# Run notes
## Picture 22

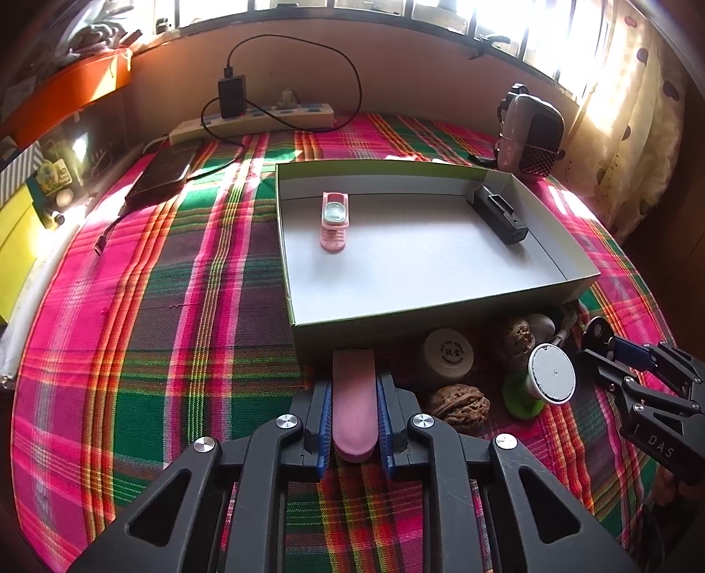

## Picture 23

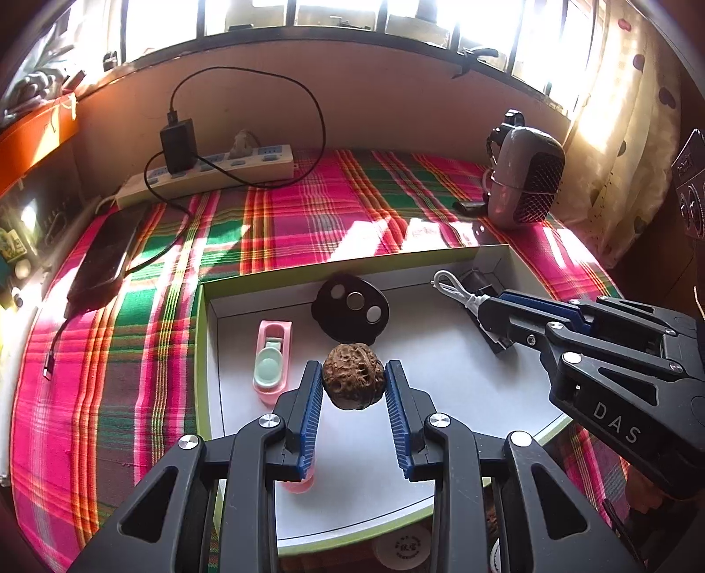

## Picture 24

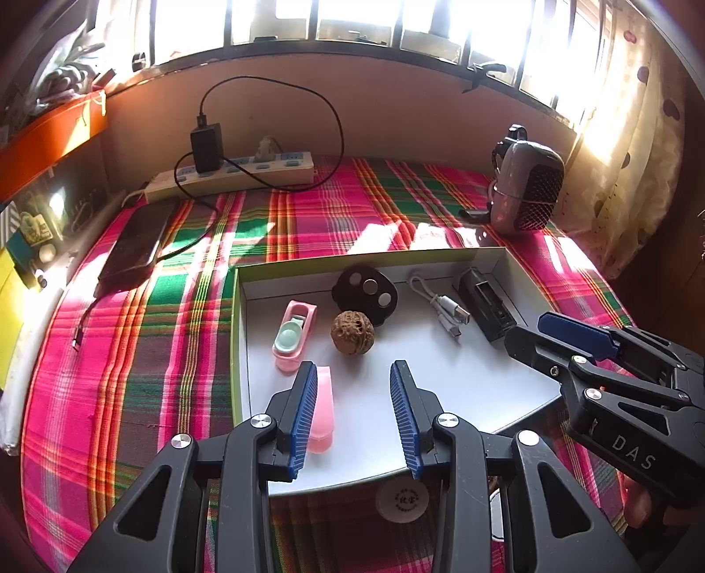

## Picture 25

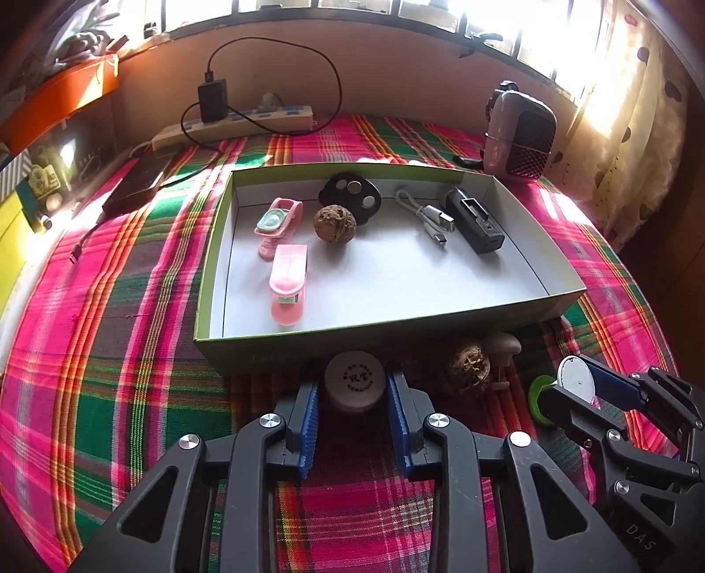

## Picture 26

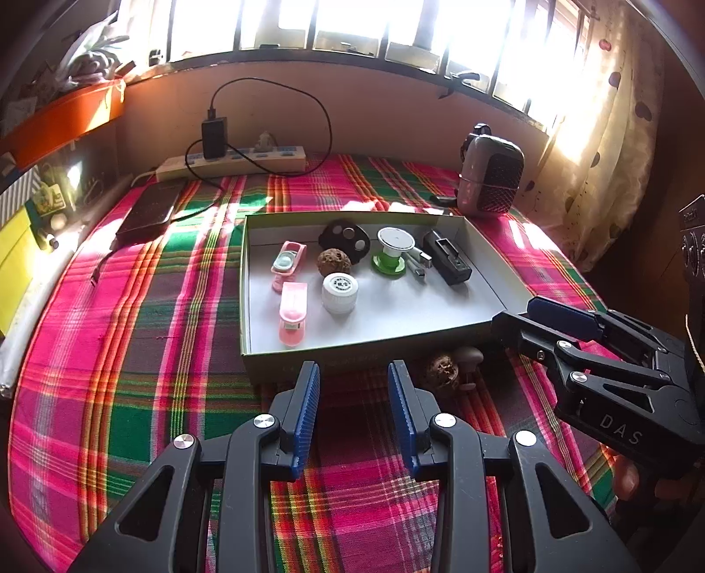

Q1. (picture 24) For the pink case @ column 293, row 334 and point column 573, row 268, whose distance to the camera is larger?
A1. point column 573, row 268

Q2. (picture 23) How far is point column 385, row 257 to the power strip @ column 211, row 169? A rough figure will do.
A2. 10 in

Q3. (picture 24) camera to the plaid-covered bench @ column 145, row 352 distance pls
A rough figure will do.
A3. 6 in

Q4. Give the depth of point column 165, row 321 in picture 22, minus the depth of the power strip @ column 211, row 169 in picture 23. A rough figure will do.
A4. -5 in

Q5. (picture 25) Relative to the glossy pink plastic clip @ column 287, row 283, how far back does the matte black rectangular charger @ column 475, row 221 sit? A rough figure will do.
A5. 3 in

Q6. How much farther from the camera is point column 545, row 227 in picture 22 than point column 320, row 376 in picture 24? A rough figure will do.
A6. 2 in

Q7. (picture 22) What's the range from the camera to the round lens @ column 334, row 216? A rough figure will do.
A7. 6 in

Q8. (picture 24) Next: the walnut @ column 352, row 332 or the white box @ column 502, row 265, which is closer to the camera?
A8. the walnut

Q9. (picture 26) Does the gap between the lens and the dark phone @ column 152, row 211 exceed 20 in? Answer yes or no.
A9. no

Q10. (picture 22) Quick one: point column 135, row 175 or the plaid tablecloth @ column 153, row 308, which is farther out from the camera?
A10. point column 135, row 175

